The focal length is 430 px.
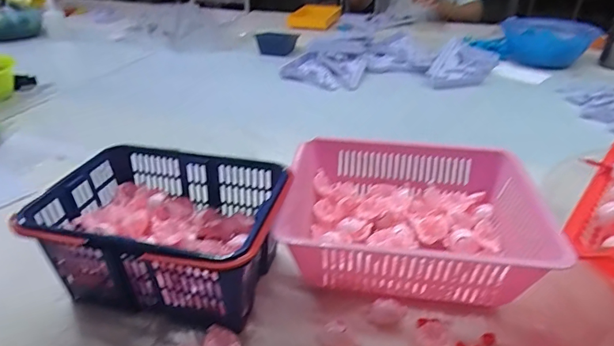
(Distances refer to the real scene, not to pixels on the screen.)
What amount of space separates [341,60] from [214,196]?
675 mm

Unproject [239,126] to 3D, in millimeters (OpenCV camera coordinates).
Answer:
(-255, -177, 1604)

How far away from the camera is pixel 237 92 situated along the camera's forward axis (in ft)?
4.94

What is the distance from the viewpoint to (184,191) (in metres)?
0.51

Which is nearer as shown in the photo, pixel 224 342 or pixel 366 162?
pixel 224 342

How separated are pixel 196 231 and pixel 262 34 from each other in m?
0.96

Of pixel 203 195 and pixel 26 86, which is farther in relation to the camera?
pixel 26 86

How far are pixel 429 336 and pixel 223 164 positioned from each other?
0.915 feet

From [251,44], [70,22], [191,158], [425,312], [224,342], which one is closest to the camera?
[224,342]

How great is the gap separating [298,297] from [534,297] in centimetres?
24.8

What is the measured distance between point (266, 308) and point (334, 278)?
0.08 m

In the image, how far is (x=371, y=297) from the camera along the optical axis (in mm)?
440

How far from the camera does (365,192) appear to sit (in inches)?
22.24

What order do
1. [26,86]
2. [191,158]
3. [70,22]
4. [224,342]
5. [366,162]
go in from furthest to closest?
[70,22] > [26,86] > [366,162] > [191,158] > [224,342]

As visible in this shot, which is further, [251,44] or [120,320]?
[251,44]

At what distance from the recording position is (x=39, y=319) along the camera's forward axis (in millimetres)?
432

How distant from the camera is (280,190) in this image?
431mm

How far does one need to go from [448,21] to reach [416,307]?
141.9 cm

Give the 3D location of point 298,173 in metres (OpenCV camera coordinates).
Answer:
(-0.010, 0.001, 0.528)

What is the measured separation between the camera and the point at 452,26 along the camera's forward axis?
1.54 meters

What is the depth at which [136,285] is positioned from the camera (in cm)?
41.3

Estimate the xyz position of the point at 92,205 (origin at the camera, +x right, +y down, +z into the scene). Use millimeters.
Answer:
(-236, 35, 468)

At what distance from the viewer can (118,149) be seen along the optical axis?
0.50m
